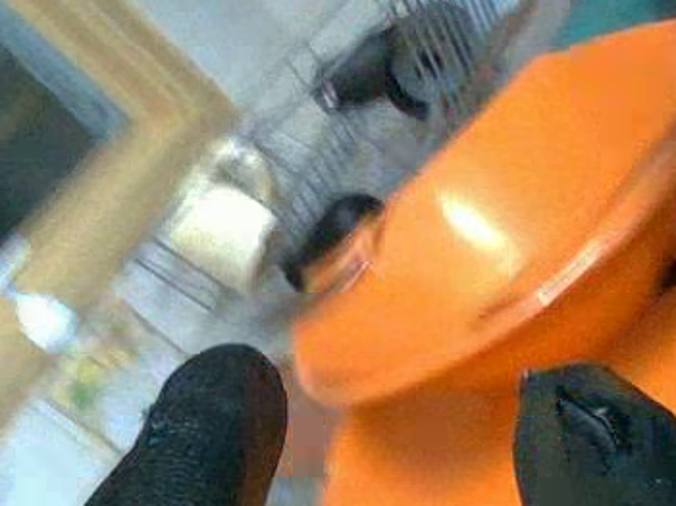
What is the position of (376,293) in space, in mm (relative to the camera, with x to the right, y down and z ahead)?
(17, 19, 354)

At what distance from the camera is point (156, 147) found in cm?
72.9

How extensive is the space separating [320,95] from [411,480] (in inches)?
18.64

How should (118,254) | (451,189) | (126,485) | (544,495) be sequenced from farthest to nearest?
(118,254) → (451,189) → (544,495) → (126,485)

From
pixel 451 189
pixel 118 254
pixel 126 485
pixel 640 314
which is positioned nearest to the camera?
pixel 126 485

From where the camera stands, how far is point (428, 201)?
0.374 m

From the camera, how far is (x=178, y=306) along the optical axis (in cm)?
63.7

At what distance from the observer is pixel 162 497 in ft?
0.213

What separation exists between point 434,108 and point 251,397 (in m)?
0.497

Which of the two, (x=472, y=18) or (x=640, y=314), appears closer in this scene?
(x=640, y=314)

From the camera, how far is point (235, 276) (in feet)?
1.903

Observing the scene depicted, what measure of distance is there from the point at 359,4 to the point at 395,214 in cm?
45.4

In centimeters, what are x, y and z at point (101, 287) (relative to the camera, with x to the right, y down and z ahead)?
(-18.8, 2.9, 61.9)

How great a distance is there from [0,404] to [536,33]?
1.540 feet

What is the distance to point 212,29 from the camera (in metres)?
0.797

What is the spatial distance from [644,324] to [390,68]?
0.349m

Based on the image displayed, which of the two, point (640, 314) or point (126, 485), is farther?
point (640, 314)

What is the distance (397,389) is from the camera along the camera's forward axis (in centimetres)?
22.4

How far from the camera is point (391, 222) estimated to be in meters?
0.376

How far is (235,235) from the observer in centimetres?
56.4

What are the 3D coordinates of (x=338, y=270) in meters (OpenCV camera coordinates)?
(0.000, 0.009, 0.366)

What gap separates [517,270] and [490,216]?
28mm

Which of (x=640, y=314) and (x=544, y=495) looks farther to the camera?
(x=640, y=314)
